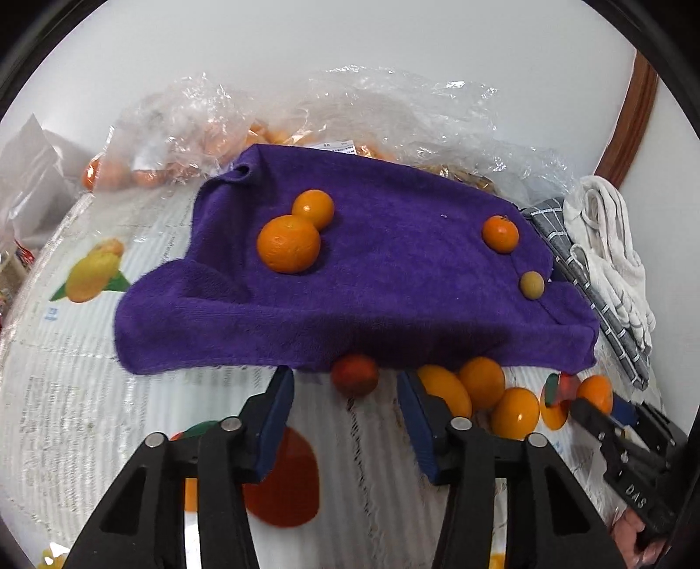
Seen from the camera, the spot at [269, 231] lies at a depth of 15.3 centimeters.
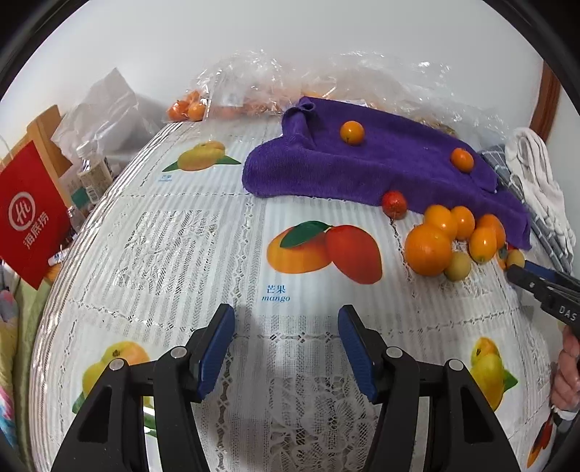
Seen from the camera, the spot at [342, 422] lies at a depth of 8.7 centimeters.
